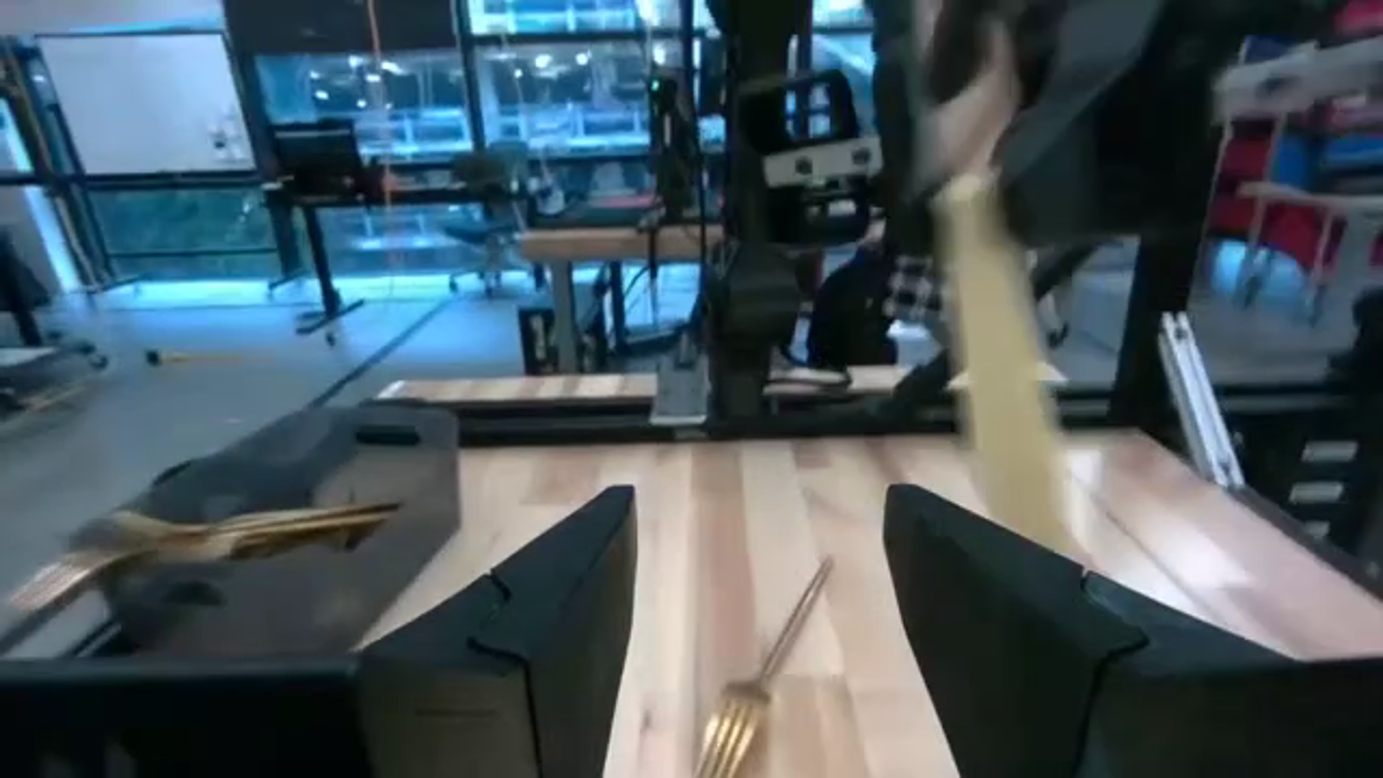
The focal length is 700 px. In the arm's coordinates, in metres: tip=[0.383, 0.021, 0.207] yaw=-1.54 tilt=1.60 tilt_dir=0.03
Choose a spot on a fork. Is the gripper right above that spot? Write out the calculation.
Fork: at (731, 727)
Spot straight below the gripper: below the picture
Offset right in the picture ≈ -0.001 m
Offset up in the picture ≈ 0.172 m
Picture right, in the arm's axes = (cos(yaw), sin(yaw)) = (cos(-1.54), sin(-1.54)) = (0.031, -1.000)
Picture up, in the arm's axes = (-sin(yaw), cos(yaw)) = (1.000, 0.031)
Move = offset right · picture right + offset up · picture up = -0.001 · (0.031, -1.000) + 0.172 · (1.000, 0.031) = (0.172, 0.006) m
Goal = tip + move = (0.383, 0.021) + (0.172, 0.006) = (0.555, 0.027) m
Length of the move = √(0.172² + 0.006²) = 0.172 m
Lined up (within 0.02 m)? 0.172 ≥ 0.02, so no
